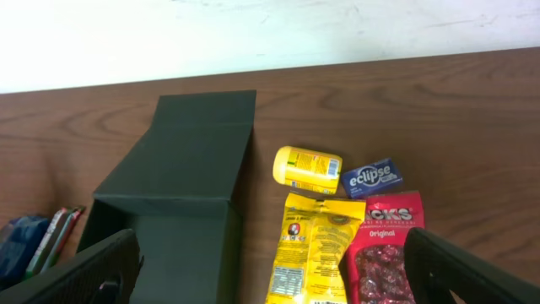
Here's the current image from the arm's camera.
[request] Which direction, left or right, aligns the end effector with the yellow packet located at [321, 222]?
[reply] right
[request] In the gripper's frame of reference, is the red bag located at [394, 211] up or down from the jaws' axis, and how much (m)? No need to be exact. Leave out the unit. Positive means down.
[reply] 0.16
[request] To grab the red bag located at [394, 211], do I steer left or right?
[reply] right
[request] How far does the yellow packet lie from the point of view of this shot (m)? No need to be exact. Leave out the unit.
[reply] 0.35
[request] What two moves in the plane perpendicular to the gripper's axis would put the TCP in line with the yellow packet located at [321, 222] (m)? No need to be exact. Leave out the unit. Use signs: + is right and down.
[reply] (0.07, 0.16)
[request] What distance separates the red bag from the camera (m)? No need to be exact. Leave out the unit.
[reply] 0.37
